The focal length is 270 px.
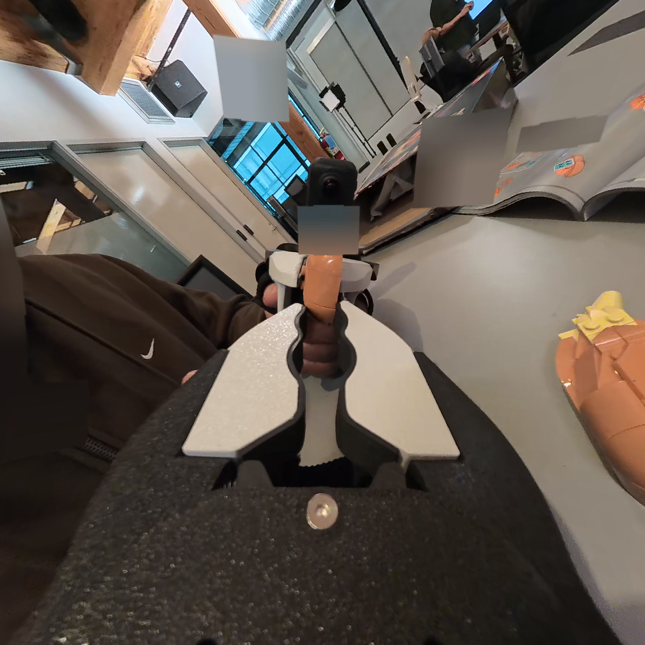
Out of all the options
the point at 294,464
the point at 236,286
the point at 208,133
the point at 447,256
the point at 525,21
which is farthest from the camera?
the point at 208,133

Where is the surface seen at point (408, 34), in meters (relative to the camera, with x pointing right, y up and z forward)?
(1.509, 5.049, 4.738)

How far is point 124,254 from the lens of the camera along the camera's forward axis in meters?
2.153

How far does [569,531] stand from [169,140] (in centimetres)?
421.5

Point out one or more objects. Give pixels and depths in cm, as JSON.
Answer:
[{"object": "open instruction booklet", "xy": [575, 188], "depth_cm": 19.6}]

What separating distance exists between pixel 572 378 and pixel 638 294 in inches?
2.76

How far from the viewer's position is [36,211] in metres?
2.109

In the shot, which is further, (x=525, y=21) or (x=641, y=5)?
(x=525, y=21)

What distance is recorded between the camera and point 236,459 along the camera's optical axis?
0.205 feet

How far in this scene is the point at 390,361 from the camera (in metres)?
0.092

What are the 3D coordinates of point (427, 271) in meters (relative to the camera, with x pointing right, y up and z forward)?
(0.118, 0.057, 0.302)

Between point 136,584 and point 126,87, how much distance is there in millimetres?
4476

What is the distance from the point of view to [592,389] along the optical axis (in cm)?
10.5

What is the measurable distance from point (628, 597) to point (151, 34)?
5.142 m

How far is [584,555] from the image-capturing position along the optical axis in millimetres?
96

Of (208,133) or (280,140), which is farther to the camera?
(280,140)

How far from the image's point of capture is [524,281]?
0.198m

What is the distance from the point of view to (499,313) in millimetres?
195
